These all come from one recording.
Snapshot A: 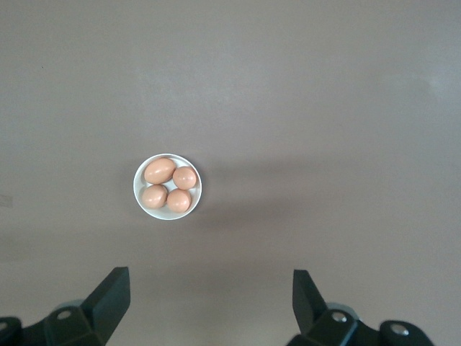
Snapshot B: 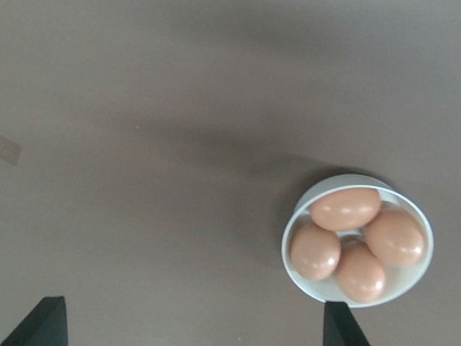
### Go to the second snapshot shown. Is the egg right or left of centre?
right

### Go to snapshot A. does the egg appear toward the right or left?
left

